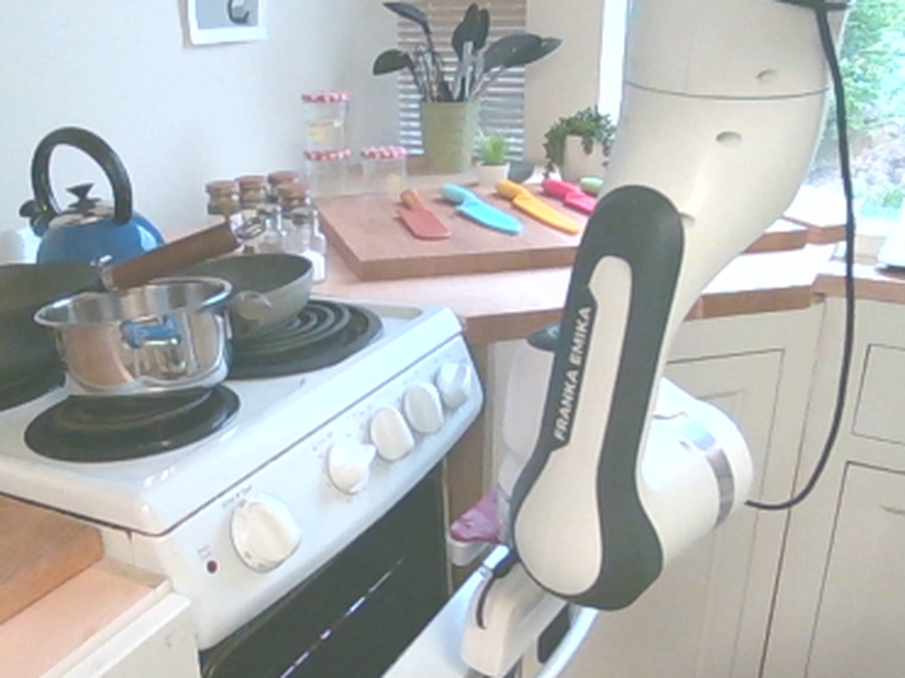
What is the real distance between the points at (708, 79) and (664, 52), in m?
0.029
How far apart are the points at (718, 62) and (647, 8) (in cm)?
5.5
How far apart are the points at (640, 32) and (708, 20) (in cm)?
5.0
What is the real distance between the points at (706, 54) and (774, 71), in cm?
3.4
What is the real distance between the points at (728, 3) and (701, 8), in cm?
1.3
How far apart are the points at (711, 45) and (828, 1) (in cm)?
5.7
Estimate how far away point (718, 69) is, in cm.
48.8
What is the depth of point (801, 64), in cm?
48.1
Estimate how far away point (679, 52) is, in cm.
49.7
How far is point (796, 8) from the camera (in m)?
0.470
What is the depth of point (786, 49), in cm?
47.7
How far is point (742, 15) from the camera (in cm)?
47.4
